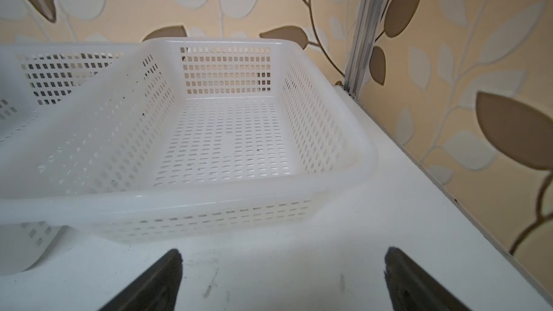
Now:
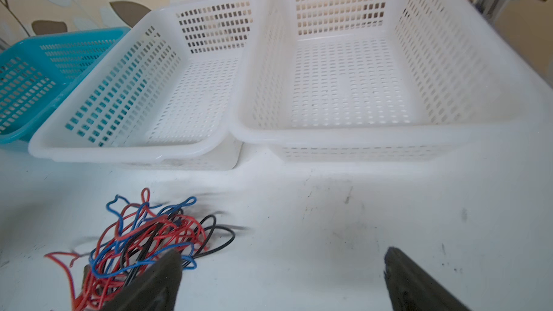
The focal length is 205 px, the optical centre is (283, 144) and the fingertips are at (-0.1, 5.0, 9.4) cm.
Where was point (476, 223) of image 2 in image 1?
[356, 293]
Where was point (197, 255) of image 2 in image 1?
out of view
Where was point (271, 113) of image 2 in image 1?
[112, 177]
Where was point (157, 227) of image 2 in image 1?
out of view
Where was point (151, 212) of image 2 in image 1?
out of view
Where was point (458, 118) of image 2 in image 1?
[323, 170]
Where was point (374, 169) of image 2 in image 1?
[249, 238]
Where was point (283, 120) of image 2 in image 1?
[141, 185]
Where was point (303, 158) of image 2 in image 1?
[155, 235]
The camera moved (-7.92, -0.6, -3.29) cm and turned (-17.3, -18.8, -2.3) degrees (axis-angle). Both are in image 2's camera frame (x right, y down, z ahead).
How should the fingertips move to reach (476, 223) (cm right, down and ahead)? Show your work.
Match in image 1: (356, 293)
Lens distortion: small
Corrected for the turn = (356, 293) rotated by (17.3, 18.8, 2.3) degrees = (419, 233)
Shift in x = 419 - 476 = -57 px
Pixels from centre = 419 - 283 = 136 px
Depth = (focal length * move right - pixels from centre * move ahead) / shift = (205 * (-7.92) - 136 * (-3.29)) / (-57) = (-1623.6 - (-447.44)) / (-57) = -1176.16 / (-57) = 20.6 cm
Right of the camera: about 19.5 cm
Down from the camera: about 7.5 cm
From the fingertips = (right, down, depth) - fingertips = (19.5, 7.5, 20.6) - (-0.1, 5.0, 9.4) = (19.6, 2.5, 11.2) cm
Between the fingers? no
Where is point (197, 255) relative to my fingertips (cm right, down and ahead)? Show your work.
Match in image 1: out of view, so can't triangulate
Depth by eye: about 23.3 cm
Right of the camera: about -9.9 cm
Down from the camera: about 11.9 cm
From the fingertips = (right, down, depth) - fingertips = (-9.9, 11.9, 23.3) - (-0.1, 5.0, 9.4) = (-9.8, 6.9, 13.9) cm
Between the fingers? no
